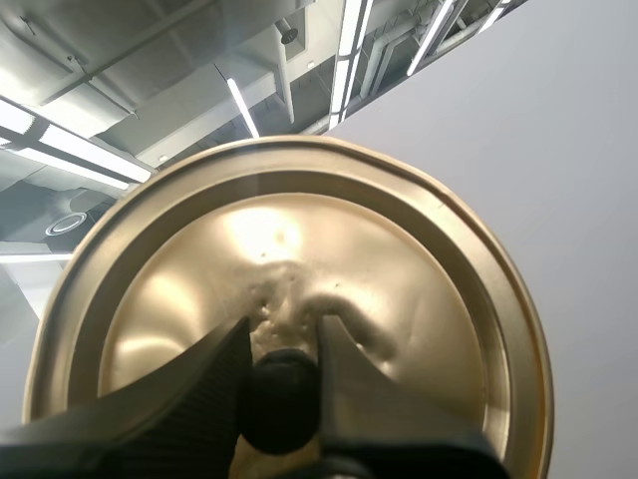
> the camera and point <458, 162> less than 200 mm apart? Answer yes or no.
No.
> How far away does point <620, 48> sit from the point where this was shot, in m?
Approximately 0.445 m.
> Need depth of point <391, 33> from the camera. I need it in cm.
Approximately 297.0 cm.
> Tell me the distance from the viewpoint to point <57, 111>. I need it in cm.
Approximately 217.0 cm.
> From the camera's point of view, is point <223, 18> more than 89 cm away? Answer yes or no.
Yes.
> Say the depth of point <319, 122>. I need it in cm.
Approximately 358.0 cm.
